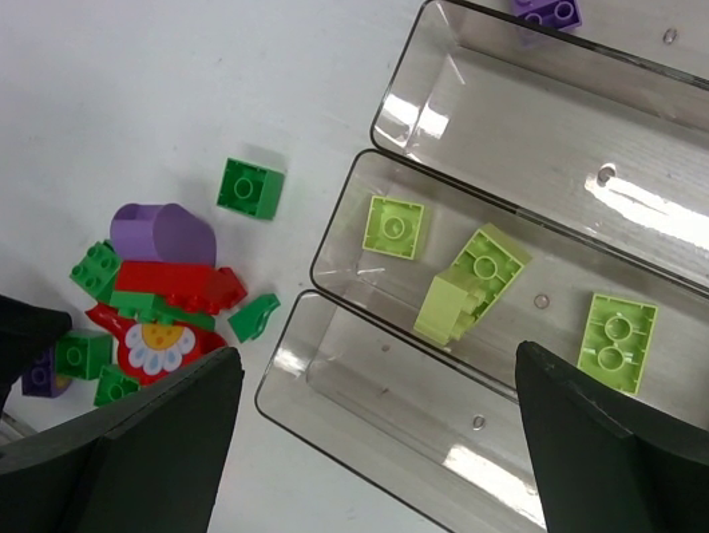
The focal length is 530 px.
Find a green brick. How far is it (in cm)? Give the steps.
Pixel: (621, 324)
Edges: (583, 336), (647, 351)
Size in the image = √((647 - 583)² + (351 - 336)²) = 66 px
Real size ≈ 3.2 cm
Depth = focal length × real size / size in the image = 530 × 3.2 / 66 = 25.7 cm
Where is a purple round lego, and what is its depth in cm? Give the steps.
Pixel: (147, 233)
Edges: (110, 229), (214, 236)
Size in the image = √((214 - 110)² + (236 - 229)²) = 104 px
Real size ≈ 6.5 cm
Depth = focal length × real size / size in the image = 530 × 6.5 / 104 = 33.1 cm
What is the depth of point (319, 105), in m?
0.34
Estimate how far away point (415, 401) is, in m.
0.33
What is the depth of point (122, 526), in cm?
8.5
